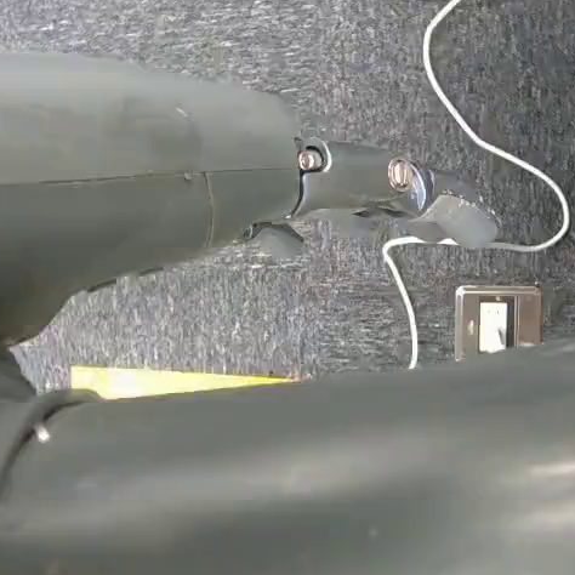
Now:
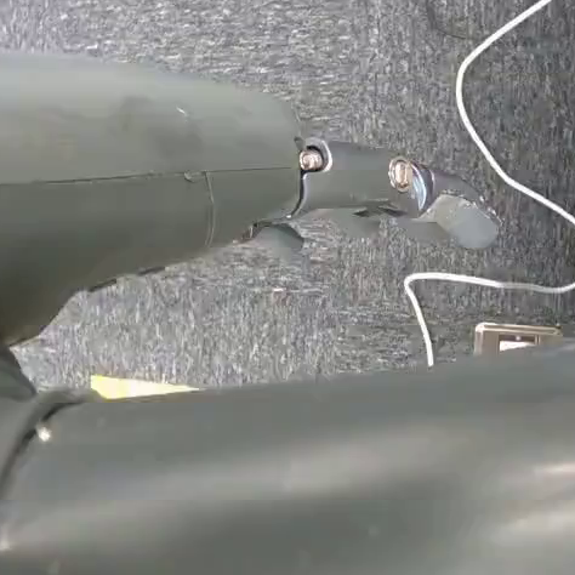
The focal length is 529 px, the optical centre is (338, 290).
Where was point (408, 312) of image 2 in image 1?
[388, 280]
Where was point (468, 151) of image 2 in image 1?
[438, 115]
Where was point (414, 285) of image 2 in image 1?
[392, 252]
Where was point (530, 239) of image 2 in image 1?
[505, 200]
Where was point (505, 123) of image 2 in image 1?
[473, 84]
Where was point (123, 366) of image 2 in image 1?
[103, 355]
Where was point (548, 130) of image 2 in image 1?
[517, 90]
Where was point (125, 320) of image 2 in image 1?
[102, 308]
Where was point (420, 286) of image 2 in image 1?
[398, 253]
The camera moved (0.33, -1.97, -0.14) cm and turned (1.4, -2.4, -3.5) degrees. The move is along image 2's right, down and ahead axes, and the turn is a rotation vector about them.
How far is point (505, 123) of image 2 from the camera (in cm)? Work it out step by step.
Same point in image 1: (473, 84)
Lens distortion: small
Without the rotation = (473, 84) rotated by (-1.4, 2.4, 3.5) degrees = (508, 106)
Parallax in y = 106 − 123 = -17 px
Pixels from centre = 106 − 290 = -184 px
Depth = (focal length × move down − pixels from centre × move ahead) ÷ parallax = (529 × (-1.97) − (-184) × (-0.14)) ÷ (-17) = (-1042.13 − 25.76) ÷ (-17) = -1067.89 ÷ (-17) = 62.8 cm
